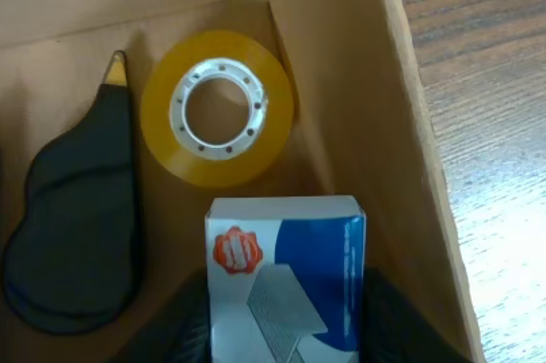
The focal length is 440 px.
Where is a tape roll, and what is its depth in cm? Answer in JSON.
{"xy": [220, 53], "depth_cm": 16.1}
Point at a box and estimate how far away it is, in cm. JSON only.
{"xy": [283, 240], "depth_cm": 7.9}
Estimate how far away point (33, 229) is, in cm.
15.3
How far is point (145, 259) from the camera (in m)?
0.17
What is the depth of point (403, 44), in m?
0.09
